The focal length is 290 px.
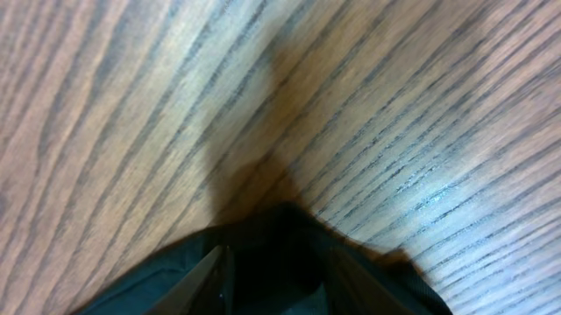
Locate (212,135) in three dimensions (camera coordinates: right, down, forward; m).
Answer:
(-0.024, -0.008, 0.104)

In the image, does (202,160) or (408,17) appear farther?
(202,160)

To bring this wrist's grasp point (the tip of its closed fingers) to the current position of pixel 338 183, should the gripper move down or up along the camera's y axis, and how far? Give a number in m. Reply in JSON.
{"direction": "up", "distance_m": 0.025}

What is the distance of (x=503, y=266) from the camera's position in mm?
111

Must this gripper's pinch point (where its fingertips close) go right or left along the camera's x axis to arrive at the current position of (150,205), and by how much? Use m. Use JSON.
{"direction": "left", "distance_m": 0.053}

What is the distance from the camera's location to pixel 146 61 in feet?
0.316

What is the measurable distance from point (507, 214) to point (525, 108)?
0.130 ft

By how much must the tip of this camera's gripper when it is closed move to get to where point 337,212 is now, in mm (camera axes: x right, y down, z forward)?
(23, -13, 15)

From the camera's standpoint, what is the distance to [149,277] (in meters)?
0.130

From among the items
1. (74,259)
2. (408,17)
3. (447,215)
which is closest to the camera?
(408,17)

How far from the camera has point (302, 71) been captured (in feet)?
0.303

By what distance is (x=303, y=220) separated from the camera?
0.112 meters

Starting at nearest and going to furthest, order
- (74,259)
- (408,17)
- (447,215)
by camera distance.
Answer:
(408,17), (447,215), (74,259)

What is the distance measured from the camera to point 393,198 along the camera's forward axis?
0.346 ft

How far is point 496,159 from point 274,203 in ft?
0.260

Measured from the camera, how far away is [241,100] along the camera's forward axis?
9.8cm

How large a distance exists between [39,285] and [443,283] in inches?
7.53

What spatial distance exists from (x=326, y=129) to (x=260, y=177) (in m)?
0.030

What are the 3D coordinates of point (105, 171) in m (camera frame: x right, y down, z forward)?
(-0.070, 0.006, 0.114)

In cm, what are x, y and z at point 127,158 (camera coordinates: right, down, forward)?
(-5.9, 0.1, 11.1)

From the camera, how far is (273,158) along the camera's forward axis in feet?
0.343

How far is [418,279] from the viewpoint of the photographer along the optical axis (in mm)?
115

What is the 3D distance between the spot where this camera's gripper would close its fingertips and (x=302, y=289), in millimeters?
32

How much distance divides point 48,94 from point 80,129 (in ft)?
0.052

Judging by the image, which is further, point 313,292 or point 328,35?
point 313,292

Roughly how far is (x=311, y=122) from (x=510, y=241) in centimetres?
8.9
